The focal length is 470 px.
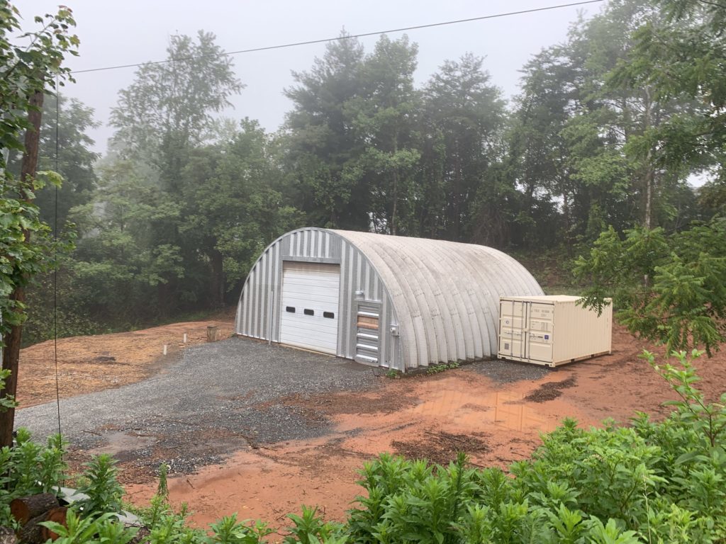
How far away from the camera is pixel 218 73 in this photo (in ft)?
116

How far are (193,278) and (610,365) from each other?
23.4 metres

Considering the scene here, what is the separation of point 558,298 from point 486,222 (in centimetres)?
1779

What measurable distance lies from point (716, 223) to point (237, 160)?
2405 cm

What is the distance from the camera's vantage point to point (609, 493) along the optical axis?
283cm

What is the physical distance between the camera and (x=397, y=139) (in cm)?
3161

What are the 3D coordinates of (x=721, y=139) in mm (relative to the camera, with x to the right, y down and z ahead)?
(6087, -2246, 7902)

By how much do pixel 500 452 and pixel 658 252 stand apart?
3.87m

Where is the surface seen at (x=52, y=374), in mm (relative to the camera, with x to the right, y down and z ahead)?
(-8258, 2721, 12359)

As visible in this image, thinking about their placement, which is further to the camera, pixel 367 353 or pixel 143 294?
pixel 143 294

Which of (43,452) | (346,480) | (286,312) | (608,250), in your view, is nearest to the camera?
(43,452)

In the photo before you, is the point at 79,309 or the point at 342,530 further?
the point at 79,309

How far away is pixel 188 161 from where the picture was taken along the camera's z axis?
29.1 metres

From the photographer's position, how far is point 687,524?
2246 mm

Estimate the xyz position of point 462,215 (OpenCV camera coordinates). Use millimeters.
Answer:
(7232, -4092, 33781)

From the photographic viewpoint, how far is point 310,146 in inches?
1228

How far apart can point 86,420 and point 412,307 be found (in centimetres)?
788

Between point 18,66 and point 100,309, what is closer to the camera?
point 18,66

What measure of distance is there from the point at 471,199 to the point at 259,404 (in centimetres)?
2726

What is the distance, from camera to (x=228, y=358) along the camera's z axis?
14.4m

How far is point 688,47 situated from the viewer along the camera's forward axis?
787 centimetres

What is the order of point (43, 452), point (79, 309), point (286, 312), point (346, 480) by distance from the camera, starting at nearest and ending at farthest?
1. point (43, 452)
2. point (346, 480)
3. point (286, 312)
4. point (79, 309)

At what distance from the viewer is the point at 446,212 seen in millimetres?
34188
